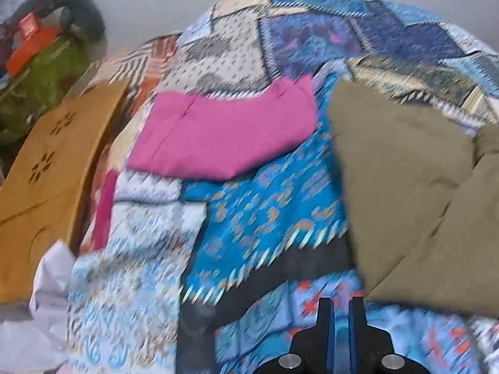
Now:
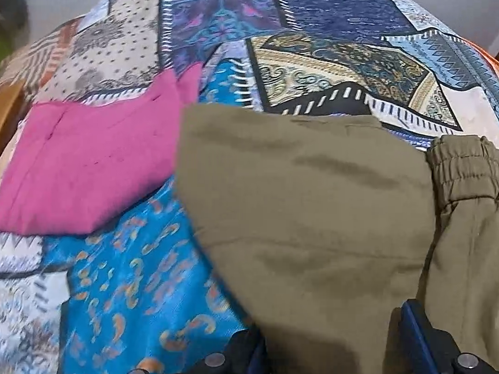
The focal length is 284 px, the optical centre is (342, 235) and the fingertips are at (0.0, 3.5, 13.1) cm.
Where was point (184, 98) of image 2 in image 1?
[307, 95]
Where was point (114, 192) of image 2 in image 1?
[257, 149]
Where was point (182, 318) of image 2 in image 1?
[320, 215]
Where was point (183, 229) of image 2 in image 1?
[324, 164]
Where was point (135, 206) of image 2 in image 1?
[271, 161]
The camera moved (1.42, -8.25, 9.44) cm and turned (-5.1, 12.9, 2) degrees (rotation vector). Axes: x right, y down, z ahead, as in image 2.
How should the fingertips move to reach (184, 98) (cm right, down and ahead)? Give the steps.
In image 1: (307, 95)
Lens distortion: too large to triangulate
Depth by eye ≈ 19.9 cm
Right of the camera ≈ -13.9 cm
Down from the camera ≈ -12.0 cm
Offset = (right, down, depth) - fingertips = (-13.9, -12.0, 19.9) - (0.0, 3.5, 13.1) = (-13.9, -15.5, 6.8) cm
Is that point where the fingertips would close? no
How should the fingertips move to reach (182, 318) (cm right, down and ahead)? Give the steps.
In image 1: (320, 215)
Lens distortion: too large to triangulate
Depth by eye ≈ 11.1 cm
Right of the camera ≈ -7.3 cm
Down from the camera ≈ 3.8 cm
Offset = (right, down, depth) - fingertips = (-7.3, 3.8, 11.1) - (0.0, 3.5, 13.1) = (-7.3, 0.3, -2.0) cm
Is that point where the fingertips would close? no
